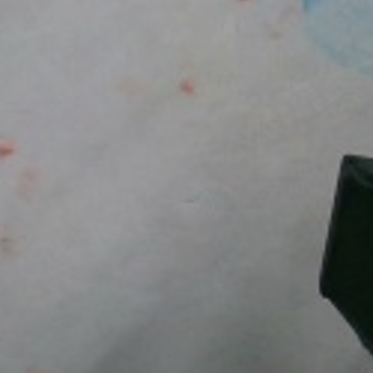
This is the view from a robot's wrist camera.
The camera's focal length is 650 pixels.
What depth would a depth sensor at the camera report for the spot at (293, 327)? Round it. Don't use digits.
twelve centimetres
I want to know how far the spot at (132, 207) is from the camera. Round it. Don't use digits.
fourteen centimetres
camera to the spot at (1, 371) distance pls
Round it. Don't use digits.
twelve centimetres
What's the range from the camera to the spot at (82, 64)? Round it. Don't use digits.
sixteen centimetres
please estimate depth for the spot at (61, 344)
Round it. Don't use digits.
thirteen centimetres
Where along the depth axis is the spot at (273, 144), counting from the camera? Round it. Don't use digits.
fourteen centimetres
